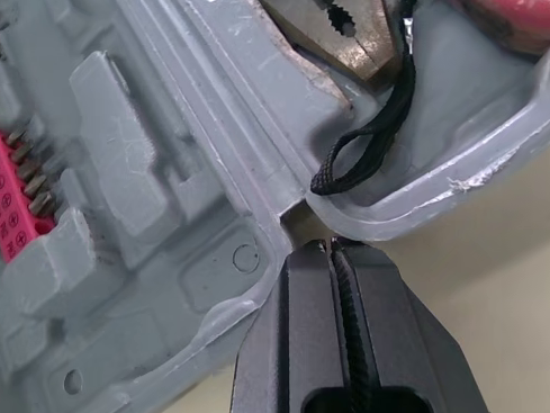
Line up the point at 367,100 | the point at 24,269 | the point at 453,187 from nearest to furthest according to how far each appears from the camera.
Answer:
the point at 453,187 < the point at 367,100 < the point at 24,269

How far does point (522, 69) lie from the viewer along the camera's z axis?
0.315ft

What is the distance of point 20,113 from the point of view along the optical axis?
0.154 m

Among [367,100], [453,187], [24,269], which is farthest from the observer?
[24,269]

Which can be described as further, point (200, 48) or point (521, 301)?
point (200, 48)

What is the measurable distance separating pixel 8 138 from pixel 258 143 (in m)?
0.098

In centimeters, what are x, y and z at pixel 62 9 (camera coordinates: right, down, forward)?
(-7.6, -7.0, 15.9)

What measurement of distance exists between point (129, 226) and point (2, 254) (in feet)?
0.163

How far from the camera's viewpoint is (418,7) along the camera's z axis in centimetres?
11.1

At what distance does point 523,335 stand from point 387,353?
0.162 feet

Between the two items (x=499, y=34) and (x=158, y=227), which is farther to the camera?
(x=158, y=227)

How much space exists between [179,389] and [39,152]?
0.318 feet

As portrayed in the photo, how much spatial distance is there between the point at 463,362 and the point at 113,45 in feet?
0.444

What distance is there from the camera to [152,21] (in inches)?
5.16

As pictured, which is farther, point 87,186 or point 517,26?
point 87,186

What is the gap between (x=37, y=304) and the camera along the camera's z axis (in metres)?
0.128

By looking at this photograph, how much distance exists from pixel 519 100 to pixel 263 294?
2.72 inches

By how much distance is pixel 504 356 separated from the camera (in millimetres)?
94

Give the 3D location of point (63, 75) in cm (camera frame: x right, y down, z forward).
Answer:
(-7.3, -4.5, 15.5)

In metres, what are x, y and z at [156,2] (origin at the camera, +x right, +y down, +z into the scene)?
(-0.035, -0.061, 0.133)

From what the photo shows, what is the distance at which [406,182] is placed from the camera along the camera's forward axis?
10.0 cm

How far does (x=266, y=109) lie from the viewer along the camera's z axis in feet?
0.360

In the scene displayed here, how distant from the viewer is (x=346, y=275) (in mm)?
80
